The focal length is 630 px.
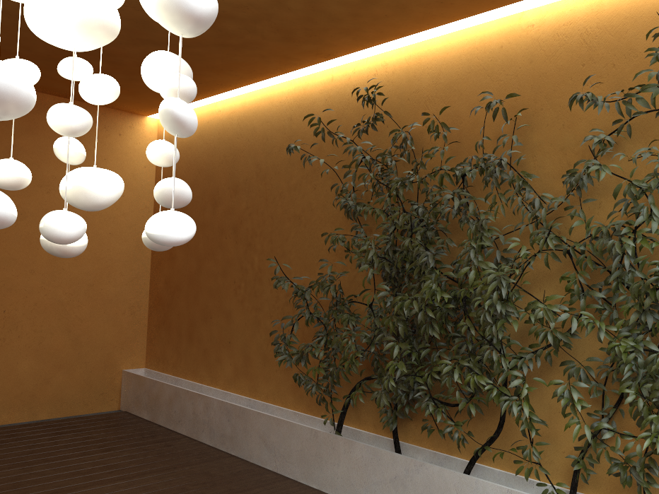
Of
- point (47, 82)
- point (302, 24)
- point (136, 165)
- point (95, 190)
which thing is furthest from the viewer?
point (136, 165)

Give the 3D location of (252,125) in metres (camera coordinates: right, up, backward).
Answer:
(-0.66, 1.04, -5.38)

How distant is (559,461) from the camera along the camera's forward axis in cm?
328

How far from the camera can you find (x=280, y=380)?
194 inches

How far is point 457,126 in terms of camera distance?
3.87 m

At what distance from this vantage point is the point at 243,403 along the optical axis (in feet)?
17.1

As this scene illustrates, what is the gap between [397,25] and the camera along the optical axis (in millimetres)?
3859

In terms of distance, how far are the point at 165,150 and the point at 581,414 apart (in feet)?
8.79

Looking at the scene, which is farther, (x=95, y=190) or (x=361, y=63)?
(x=361, y=63)

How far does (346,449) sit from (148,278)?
130 inches

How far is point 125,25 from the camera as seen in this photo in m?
4.03

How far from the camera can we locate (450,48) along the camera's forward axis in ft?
12.9

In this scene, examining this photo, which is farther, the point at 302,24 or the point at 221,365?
the point at 221,365

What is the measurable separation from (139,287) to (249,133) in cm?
214

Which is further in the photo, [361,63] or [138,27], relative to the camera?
[361,63]

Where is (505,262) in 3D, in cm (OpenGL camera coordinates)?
(95, -8, -338)

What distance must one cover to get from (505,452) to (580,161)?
164cm

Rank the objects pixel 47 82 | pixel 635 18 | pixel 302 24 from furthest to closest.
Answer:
pixel 47 82
pixel 302 24
pixel 635 18

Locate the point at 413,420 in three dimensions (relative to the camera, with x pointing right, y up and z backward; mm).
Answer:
(531, -1102, -3968)

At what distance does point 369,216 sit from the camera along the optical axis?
4.34 metres

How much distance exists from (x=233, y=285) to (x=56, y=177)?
2.01m

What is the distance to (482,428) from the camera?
3614mm

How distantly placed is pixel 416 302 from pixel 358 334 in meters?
0.54
